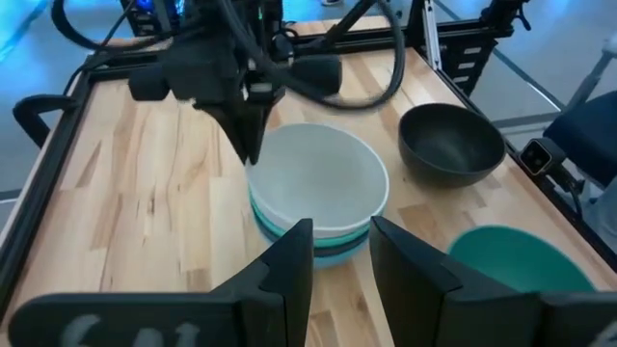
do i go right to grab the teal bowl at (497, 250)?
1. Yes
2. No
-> 1
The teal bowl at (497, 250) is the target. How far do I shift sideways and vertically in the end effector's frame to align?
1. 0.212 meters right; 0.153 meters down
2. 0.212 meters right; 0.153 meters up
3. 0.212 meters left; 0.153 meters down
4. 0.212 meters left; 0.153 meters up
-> 1
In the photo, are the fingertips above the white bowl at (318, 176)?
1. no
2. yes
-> 1
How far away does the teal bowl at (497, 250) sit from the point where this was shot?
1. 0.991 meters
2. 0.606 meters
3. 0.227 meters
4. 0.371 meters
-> 4
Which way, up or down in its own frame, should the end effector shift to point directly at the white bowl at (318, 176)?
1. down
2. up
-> 1
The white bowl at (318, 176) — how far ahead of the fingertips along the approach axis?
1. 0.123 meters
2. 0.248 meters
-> 2
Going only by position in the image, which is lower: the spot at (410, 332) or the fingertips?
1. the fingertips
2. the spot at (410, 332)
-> 2
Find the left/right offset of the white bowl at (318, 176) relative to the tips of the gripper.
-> 0.003 meters left
